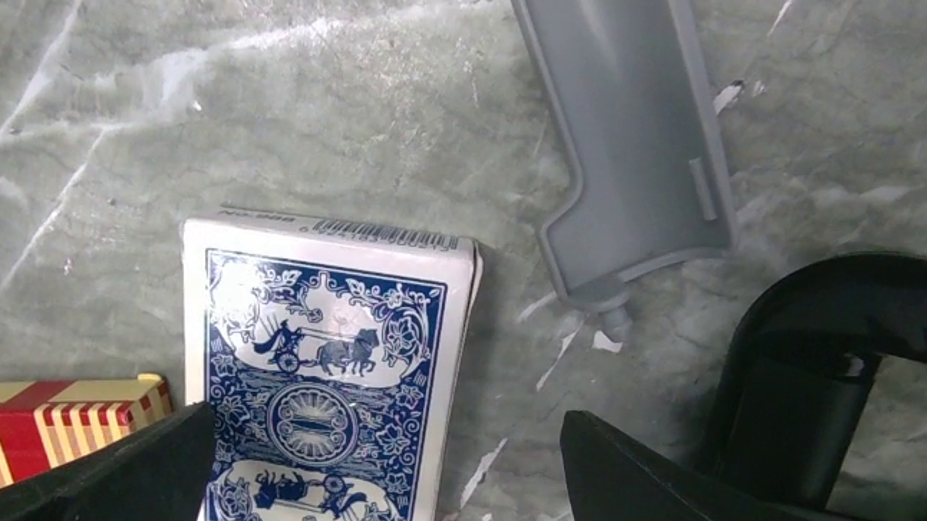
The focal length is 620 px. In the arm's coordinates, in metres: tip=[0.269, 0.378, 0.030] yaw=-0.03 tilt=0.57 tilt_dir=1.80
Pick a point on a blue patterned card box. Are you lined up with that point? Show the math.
Blue patterned card box: at (327, 300)
Where the gripper would land: (384, 419)
Offset right in the picture ≈ -0.013 m
Offset up in the picture ≈ 0.030 m
Picture right, in the arm's axes = (cos(yaw), sin(yaw)) = (cos(-0.03), sin(-0.03)) = (1.000, -0.030)
Picture up, in the arm's axes = (-sin(yaw), cos(yaw)) = (0.030, 1.000)
Move = offset right * picture right + offset up * picture up = -0.013 * (1.000, -0.030) + 0.030 * (0.030, 1.000) = (-0.012, 0.030) m
Goal = tip + move = (0.269, 0.378) + (-0.012, 0.030) = (0.257, 0.408) m
Distance to move = sqrt((-0.012)^2 + 0.030^2) = 0.032 m
Lined up (within 0.02 m)? 0.032 >= 0.02, so no
